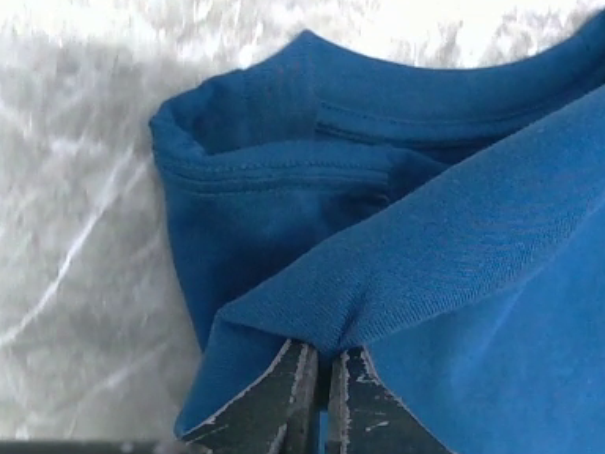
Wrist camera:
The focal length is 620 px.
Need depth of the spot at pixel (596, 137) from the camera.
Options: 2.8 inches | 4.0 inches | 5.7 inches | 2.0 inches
5.7 inches
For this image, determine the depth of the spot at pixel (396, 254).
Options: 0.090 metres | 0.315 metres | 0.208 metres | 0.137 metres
0.137 metres
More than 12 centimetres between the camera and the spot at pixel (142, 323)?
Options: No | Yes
Yes
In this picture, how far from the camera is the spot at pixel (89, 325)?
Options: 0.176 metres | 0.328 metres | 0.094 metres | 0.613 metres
0.176 metres
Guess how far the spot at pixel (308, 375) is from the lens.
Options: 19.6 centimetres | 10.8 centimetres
10.8 centimetres
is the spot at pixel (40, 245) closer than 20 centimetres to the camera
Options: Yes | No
Yes
